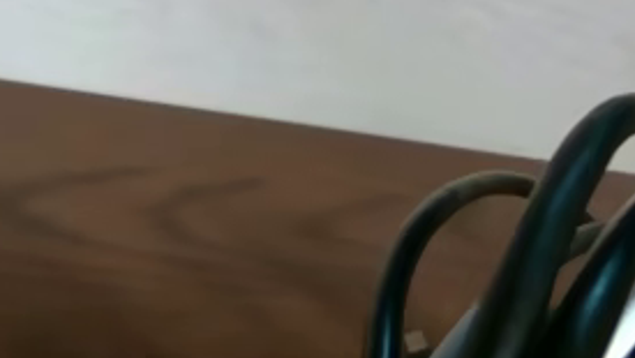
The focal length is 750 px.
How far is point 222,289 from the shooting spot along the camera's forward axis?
46.7 centimetres

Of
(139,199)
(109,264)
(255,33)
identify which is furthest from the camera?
(255,33)

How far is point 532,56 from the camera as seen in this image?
1.999 ft

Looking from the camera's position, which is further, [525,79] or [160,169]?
[525,79]

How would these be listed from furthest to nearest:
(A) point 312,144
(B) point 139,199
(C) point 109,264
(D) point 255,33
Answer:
(A) point 312,144
(D) point 255,33
(B) point 139,199
(C) point 109,264

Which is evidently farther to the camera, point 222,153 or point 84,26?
point 222,153

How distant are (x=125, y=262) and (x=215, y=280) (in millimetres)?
55

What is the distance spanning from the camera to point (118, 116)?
1.742ft

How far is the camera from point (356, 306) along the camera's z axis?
0.50 metres

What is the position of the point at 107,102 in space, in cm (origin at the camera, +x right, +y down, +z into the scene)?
(-14.4, -5.2, 53.4)

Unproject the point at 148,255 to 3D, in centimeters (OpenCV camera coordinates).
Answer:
(-10.1, 4.7, 46.3)

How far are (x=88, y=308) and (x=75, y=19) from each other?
0.19 metres

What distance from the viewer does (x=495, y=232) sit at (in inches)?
24.29

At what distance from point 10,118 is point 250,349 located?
0.696ft

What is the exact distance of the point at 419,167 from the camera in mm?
636

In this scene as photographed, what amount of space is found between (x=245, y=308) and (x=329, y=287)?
6.5cm

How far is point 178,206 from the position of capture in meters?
0.50

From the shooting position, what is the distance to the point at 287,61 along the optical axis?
55.3 centimetres

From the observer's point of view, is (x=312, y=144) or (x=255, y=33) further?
(x=312, y=144)

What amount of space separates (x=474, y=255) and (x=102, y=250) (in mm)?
284

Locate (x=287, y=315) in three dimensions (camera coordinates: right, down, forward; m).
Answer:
(-0.018, 0.086, 0.474)

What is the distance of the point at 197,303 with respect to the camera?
453mm

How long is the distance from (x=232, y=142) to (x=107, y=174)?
10.2 centimetres
